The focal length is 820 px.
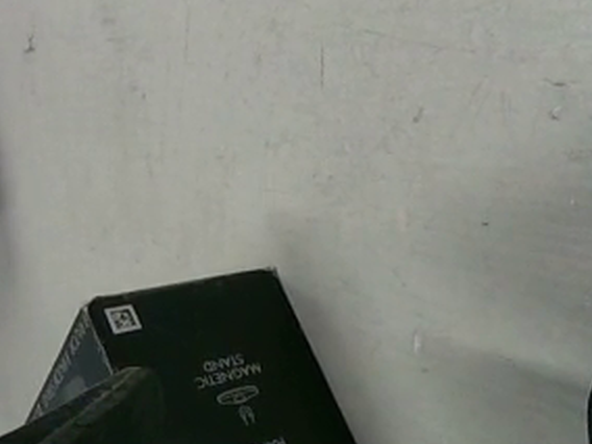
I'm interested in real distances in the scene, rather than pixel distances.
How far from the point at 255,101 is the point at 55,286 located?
19.1 cm

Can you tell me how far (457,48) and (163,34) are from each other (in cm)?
12.8

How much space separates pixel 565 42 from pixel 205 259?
0.484 ft

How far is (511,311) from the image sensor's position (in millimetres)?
162

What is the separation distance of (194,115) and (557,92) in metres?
0.14

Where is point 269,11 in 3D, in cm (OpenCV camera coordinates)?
(-0.6, -5.5, 22.0)

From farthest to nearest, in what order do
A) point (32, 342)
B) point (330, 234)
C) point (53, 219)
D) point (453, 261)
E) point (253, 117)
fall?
1. point (32, 342)
2. point (53, 219)
3. point (253, 117)
4. point (330, 234)
5. point (453, 261)

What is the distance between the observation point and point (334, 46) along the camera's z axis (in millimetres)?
199

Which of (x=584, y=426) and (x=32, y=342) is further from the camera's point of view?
(x=32, y=342)

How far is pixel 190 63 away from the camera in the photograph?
25.7cm

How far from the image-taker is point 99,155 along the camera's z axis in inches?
12.73

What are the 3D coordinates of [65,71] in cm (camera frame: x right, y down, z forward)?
(-9.1, -5.9, 34.0)

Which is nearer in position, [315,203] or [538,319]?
[538,319]

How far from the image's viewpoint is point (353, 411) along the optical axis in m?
0.21

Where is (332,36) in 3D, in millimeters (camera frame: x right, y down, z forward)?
(9, -44, 200)

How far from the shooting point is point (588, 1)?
14.1 cm

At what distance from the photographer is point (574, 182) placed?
147 mm

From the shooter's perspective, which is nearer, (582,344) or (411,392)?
(582,344)

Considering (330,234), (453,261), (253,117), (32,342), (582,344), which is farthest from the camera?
(32,342)

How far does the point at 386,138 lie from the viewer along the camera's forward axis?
188 millimetres

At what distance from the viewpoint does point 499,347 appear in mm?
166

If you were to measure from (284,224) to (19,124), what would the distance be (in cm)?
21.3
